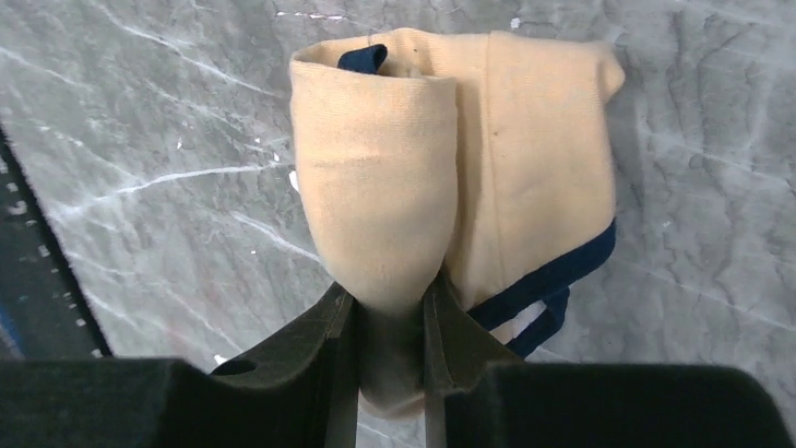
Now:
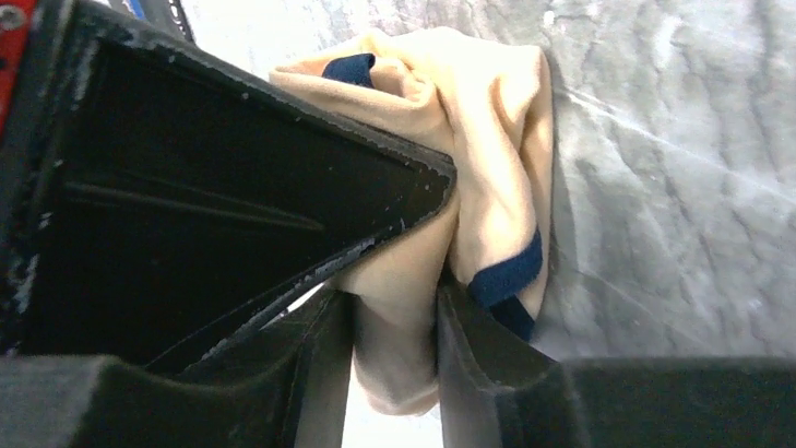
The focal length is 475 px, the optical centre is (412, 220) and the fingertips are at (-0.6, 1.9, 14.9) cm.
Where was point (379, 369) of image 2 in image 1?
[372, 376]
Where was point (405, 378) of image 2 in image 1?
[393, 384]
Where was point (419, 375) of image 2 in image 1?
[407, 382]
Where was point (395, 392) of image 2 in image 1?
[383, 397]
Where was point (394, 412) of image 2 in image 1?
[383, 416]
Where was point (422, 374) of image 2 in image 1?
[409, 381]
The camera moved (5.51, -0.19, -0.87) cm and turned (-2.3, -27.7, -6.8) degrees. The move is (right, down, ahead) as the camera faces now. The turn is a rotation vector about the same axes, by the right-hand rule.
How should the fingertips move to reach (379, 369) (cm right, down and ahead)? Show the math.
In image 1: (372, 376)
Lens distortion: small
Without the rotation = (372, 376) rotated by (2.3, 27.7, 6.8) degrees = (592, 373)
Shift in x = 592 − 379 = 213 px
Pixels from centre = 592 − 412 = 180 px
Depth = (focal length × move right − pixels from centre × move ahead) ÷ shift = (475 × 5.51 − 180 × (-0.87)) ÷ 213 = (2617.25 − (-156.6)) ÷ 213 = 2773.85 ÷ 213 = 13.0 cm
Right of the camera = (x − centre x) × depth ÷ focal length = (379 − 412) × 13.0 ÷ 475 = -0.9 cm
Down from the camera = (y − centre y) × depth ÷ focal length = (369 − 220) × 13.0 ÷ 475 = 4.1 cm
From the fingertips = (right, down, depth) − fingertips = (-0.9, 4.1, 13.0) − (-0.6, 1.9, 14.9) = (-0.3, 2.2, -1.9) cm
Between the fingers? maybe
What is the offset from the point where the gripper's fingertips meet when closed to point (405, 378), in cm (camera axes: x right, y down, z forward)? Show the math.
In image 1: (393, 384)
Lens distortion: small
Without the rotation = (393, 384) rotated by (2.3, 27.7, 6.8) degrees = (614, 388)
Shift in x = 614 − 405 = 209 px
Pixels from centre = 614 − 412 = 202 px
Depth = (focal length × move right − pixels from centre × move ahead) ÷ shift = (475 × 5.51 − 202 × (-0.87)) ÷ 209 = (2617.25 − (-175.74)) ÷ 209 = 2792.99 ÷ 209 = 13.4 cm
Right of the camera = (x − centre x) × depth ÷ focal length = (405 − 412) × 13.4 ÷ 475 = -0.2 cm
Down from the camera = (y − centre y) × depth ÷ focal length = (378 − 220) × 13.4 ÷ 475 = 4.5 cm
From the fingertips = (right, down, depth) − fingertips = (-0.2, 4.5, 13.4) − (-0.6, 1.9, 14.9) = (0.4, 2.6, -1.5) cm
Between the fingers? maybe
